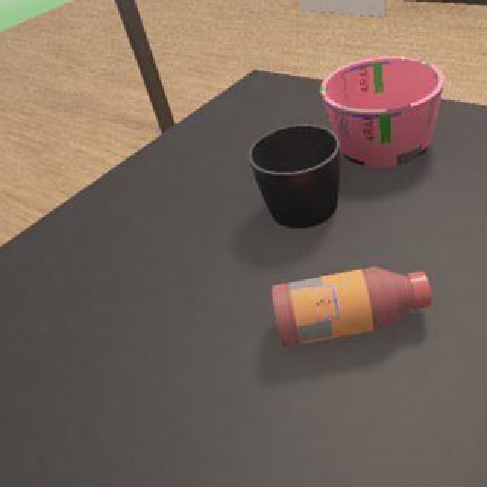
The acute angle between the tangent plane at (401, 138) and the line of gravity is 11°.
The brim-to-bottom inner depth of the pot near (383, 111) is 2.9 inches.
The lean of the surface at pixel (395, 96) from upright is 11°.
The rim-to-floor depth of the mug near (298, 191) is 2.8 inches.
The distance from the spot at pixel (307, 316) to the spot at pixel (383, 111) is 10.3 inches.
